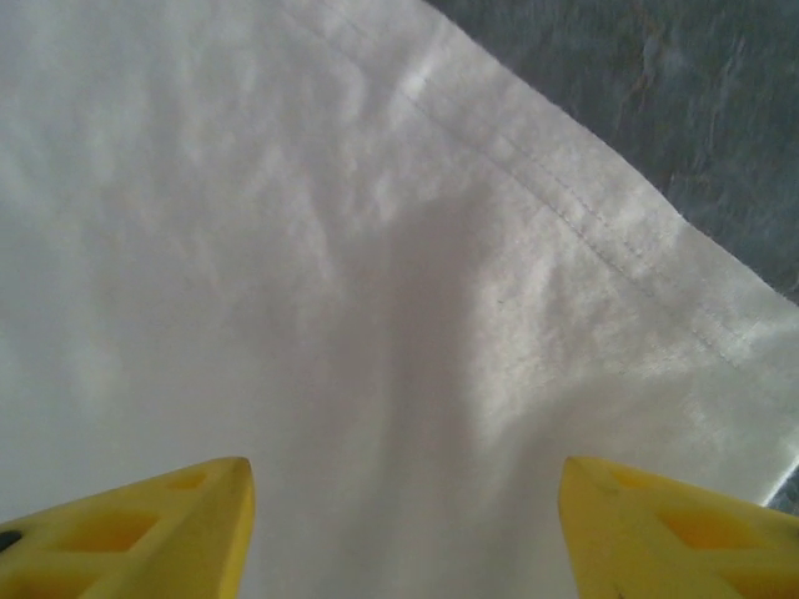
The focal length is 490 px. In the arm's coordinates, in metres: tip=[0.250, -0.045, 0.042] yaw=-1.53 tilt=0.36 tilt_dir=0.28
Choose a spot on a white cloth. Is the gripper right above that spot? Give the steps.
White cloth: at (308, 243)
Going straight down, the gripper lands at: (417, 420)
Offset right in the picture ≈ -0.027 m
Offset up in the picture ≈ 0.045 m
Picture right, in the arm's axes = (cos(yaw), sin(yaw)) = (cos(-1.53), sin(-1.53)) = (0.041, -0.999)
Picture up, in the arm's axes = (-sin(yaw), cos(yaw)) = (0.999, 0.041)
Move = offset right · picture right + offset up · picture up = -0.027 · (0.041, -0.999) + 0.045 · (0.999, 0.041) = (0.044, 0.029) m
New position = tip + move = (0.250, -0.045) + (0.044, 0.029) = (0.294, -0.016) m
Distance to move = √(0.044² + 0.029²) = 0.053 m
Lined up (within 0.02 m)? 0.053 ≥ 0.02, so no
